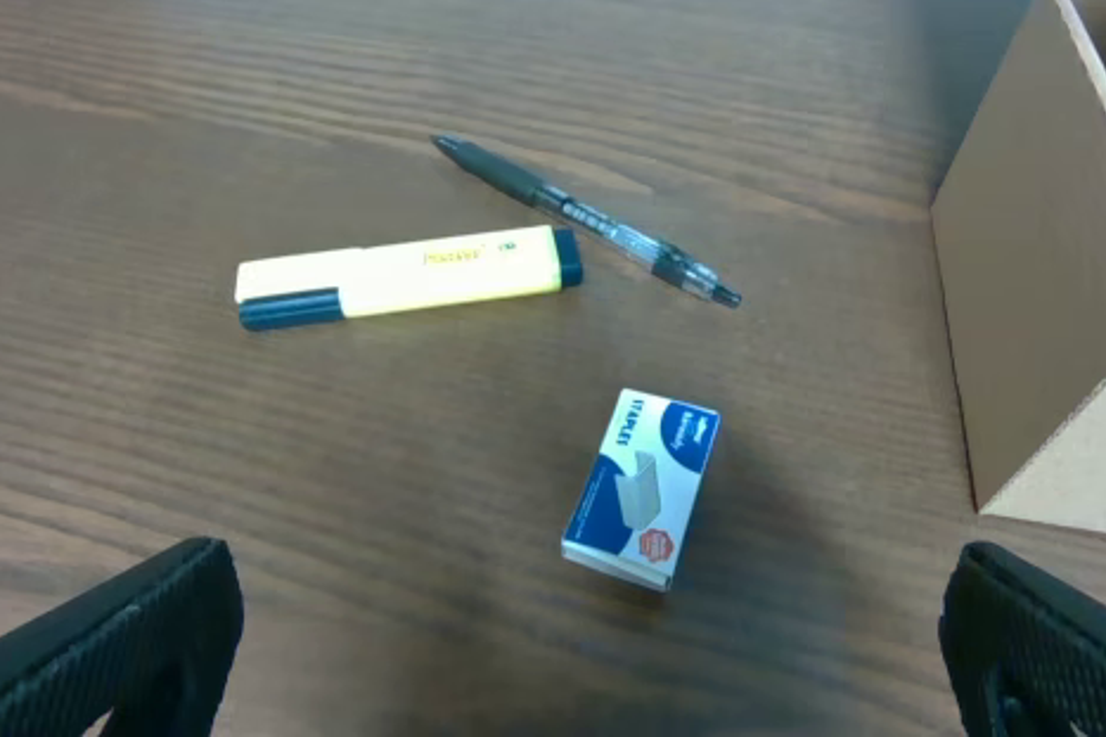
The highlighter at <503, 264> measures 0.9 in across.
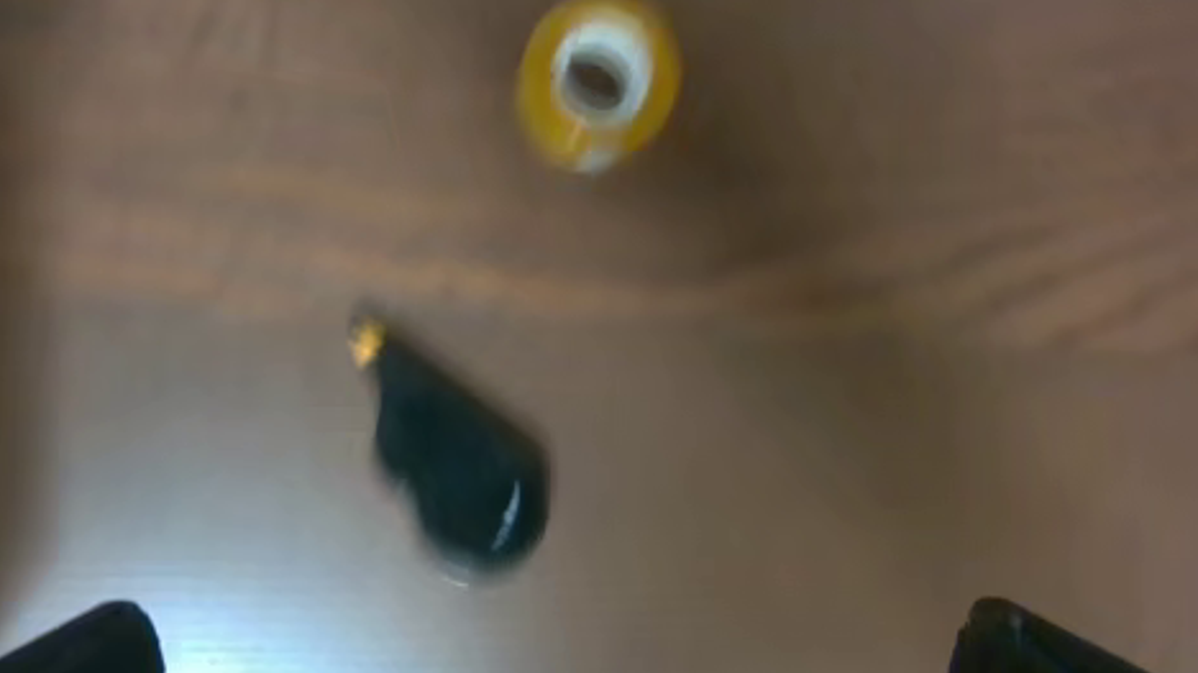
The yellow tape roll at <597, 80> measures 2.3 in across.
